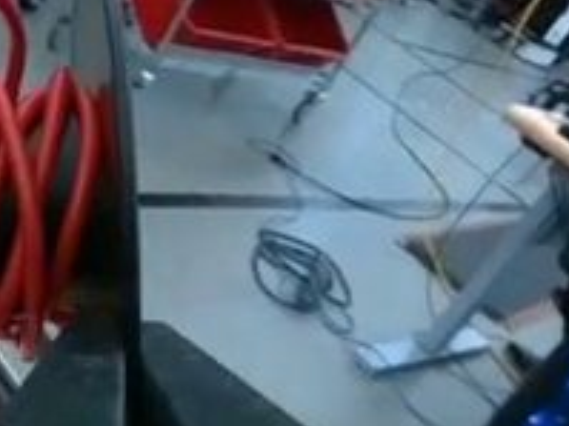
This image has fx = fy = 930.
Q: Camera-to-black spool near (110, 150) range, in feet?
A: 0.4
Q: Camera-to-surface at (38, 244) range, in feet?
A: 0.4
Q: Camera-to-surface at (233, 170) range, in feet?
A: 10.7
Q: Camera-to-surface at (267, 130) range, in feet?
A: 12.4
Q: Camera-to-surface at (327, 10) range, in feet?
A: 12.3
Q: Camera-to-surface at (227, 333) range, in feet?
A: 7.7
